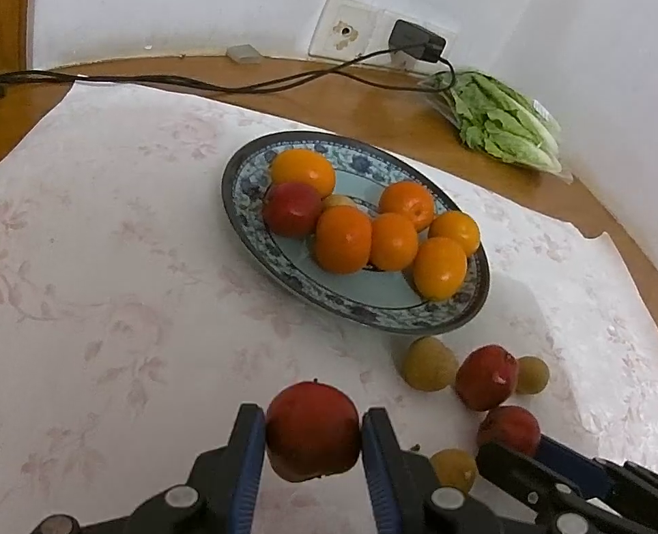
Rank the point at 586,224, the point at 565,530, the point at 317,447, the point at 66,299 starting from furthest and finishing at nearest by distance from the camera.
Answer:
the point at 586,224 > the point at 66,299 > the point at 317,447 > the point at 565,530

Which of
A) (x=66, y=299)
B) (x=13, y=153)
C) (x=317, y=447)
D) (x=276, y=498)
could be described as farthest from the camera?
(x=13, y=153)

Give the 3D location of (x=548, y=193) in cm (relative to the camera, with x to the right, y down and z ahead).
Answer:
(29.0, -10.4, 49.7)

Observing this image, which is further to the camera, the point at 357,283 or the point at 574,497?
the point at 357,283

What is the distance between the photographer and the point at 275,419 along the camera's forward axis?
0.12 meters

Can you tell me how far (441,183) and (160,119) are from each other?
0.24 metres

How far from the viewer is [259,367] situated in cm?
17.6

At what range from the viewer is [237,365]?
6.80 inches

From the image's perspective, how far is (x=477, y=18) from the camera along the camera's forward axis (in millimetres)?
584

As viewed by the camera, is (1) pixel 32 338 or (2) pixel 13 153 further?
(2) pixel 13 153

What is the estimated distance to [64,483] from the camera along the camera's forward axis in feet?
0.37

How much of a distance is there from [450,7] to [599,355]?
1.767 ft

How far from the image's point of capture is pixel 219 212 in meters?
0.23

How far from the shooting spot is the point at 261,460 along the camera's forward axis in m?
0.10

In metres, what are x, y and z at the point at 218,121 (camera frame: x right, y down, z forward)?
(-0.084, -0.114, 0.304)

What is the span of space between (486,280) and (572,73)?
1.932 feet

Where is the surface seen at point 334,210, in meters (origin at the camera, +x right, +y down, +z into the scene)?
(0.003, -0.029, 0.213)

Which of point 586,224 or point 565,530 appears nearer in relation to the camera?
point 565,530

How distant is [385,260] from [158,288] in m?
0.12

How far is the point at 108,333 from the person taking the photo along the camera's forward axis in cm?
15.9

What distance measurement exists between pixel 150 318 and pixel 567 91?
745 mm

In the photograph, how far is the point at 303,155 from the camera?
243mm

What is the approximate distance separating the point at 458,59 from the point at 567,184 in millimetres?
280
